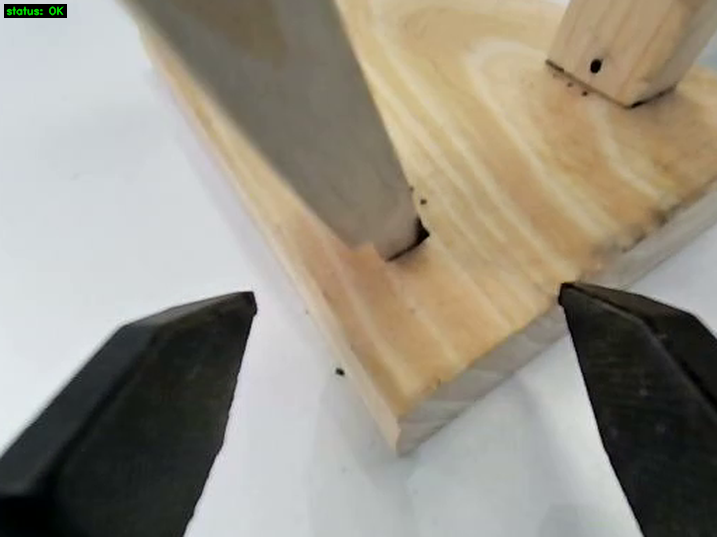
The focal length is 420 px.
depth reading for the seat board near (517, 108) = 163 mm
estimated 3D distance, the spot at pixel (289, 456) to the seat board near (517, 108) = 148 mm
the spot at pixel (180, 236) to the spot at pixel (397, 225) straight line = 106 mm
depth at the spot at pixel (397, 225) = 117 mm
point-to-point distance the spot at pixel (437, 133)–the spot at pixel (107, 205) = 147 mm
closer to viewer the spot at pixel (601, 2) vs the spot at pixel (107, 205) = the spot at pixel (601, 2)
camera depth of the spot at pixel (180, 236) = 182 mm
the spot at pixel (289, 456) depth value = 126 mm
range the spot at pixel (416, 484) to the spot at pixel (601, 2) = 173 mm
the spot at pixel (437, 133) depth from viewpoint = 160 mm
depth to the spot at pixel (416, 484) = 117 mm
